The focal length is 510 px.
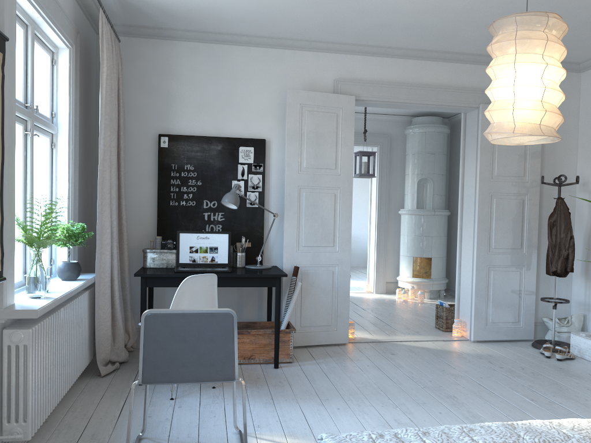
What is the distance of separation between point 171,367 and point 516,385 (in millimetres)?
2691

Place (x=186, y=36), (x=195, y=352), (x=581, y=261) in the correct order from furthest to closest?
(x=581, y=261)
(x=186, y=36)
(x=195, y=352)

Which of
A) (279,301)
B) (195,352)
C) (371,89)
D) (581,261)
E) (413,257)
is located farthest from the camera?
(413,257)

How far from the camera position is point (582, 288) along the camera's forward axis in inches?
204

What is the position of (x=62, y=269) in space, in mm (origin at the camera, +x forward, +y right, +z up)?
(3368, -1537, -252)

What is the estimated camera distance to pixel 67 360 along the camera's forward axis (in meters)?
3.11

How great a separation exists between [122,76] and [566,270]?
437 centimetres

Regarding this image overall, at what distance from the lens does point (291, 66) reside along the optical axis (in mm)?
4737

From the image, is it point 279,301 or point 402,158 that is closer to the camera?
point 279,301

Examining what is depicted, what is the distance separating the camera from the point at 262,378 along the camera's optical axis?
3.82 meters

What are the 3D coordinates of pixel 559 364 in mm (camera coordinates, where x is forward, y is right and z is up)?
(4386, 2263, -1144)

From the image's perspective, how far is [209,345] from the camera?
2.35 metres

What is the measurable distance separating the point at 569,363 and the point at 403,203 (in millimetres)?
4119

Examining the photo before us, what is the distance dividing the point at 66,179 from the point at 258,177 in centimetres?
166

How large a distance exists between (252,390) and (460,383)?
155 centimetres

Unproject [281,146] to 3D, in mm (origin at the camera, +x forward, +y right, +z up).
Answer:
(4751, -126, 781)

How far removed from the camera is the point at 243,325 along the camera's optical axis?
4442 millimetres

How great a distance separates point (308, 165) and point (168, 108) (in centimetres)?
135

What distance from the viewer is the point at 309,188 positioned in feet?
15.3

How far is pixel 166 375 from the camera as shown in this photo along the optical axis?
236cm

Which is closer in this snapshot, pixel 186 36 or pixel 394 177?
pixel 186 36

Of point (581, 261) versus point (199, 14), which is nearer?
point (199, 14)

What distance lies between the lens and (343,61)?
4.82m
